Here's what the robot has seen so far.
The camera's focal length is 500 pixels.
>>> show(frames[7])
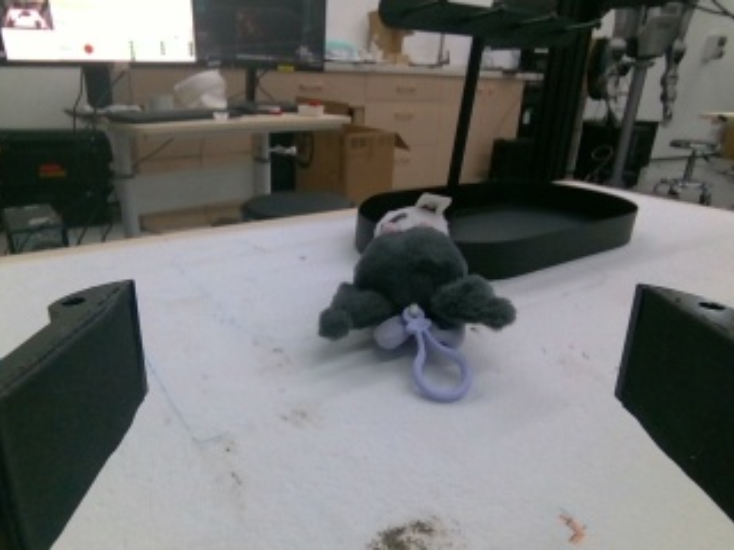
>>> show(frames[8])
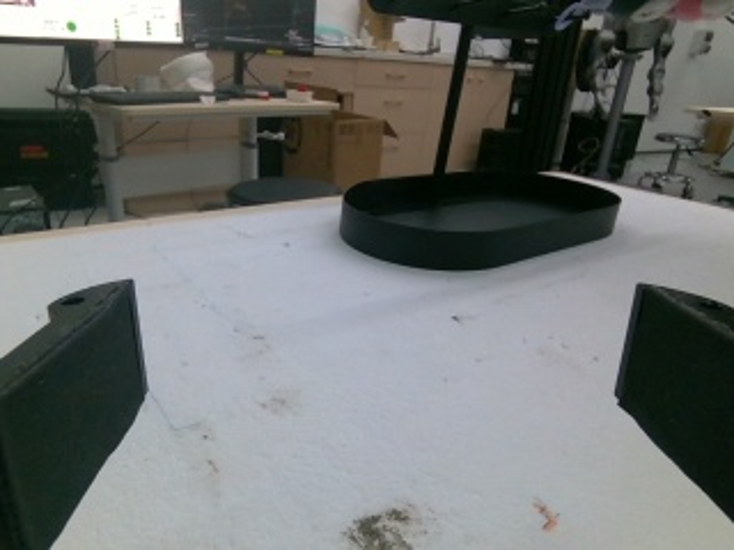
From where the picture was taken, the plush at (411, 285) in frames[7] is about 25.6 centimetres away.
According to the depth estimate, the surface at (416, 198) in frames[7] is 49.6 centimetres from the camera.
